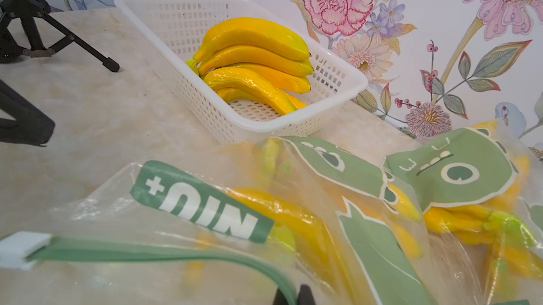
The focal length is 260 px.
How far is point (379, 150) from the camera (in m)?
0.49
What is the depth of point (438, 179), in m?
0.36
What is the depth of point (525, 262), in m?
0.28
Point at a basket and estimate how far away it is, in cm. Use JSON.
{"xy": [174, 18], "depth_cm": 46.2}
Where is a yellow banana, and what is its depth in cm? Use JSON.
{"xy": [244, 30], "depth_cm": 41.9}
